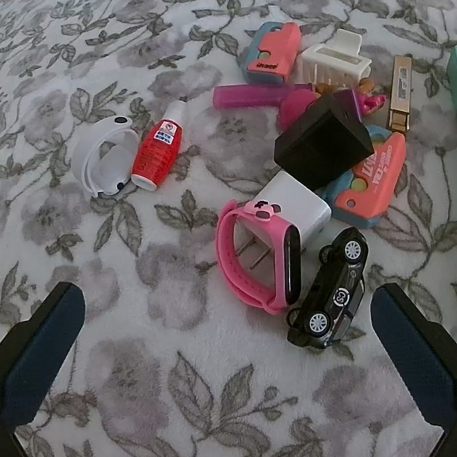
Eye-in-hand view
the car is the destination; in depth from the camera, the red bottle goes closer
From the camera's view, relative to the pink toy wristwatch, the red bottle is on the left.
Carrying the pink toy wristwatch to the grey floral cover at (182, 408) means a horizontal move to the left in the frame.
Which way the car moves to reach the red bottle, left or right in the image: left.
